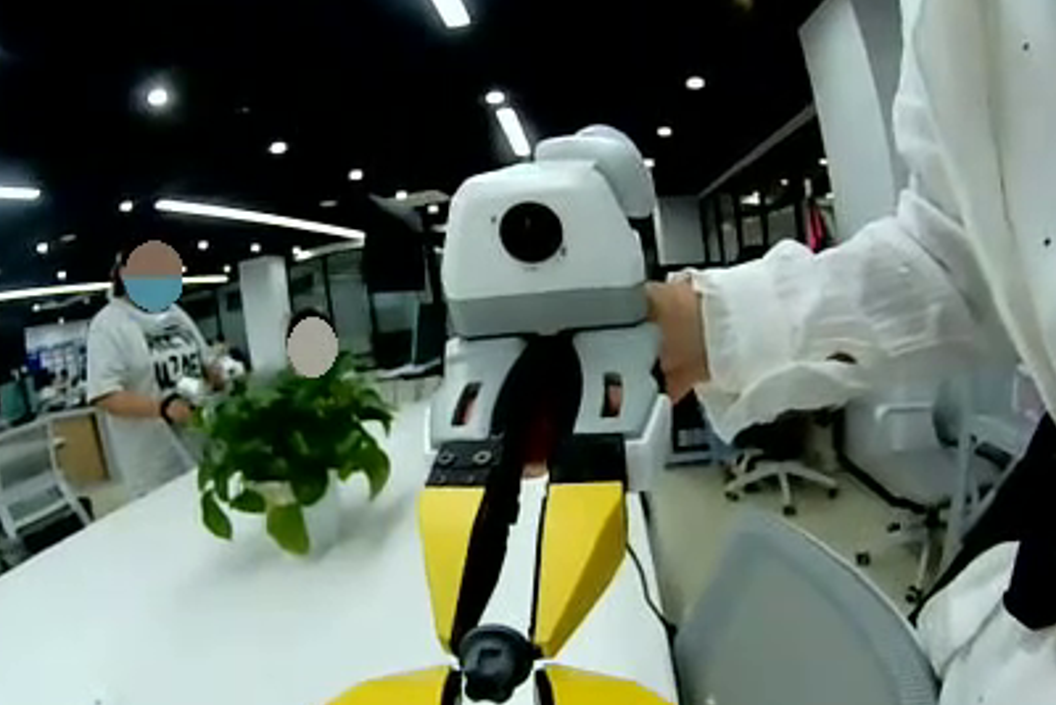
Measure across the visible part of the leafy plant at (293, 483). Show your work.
Physical size ≈ 26.7 cm
Opposite edges: (290, 550), (298, 376)
Size in the image = √((298 − 290)² + (550 − 376)²) = 174 px
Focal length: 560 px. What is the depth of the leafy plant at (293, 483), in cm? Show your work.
Depth = focal length × physical size ÷ size in the image = 560 × 26.7 ÷ 174 = 85.9 cm
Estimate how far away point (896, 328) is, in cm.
27.4
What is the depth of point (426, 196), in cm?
564.3
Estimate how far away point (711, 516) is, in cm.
243.6
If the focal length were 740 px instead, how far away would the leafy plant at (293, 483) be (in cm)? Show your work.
Depth = focal length × physical size ÷ size in the image = 740 × 26.7 ÷ 174 = 113.6 cm
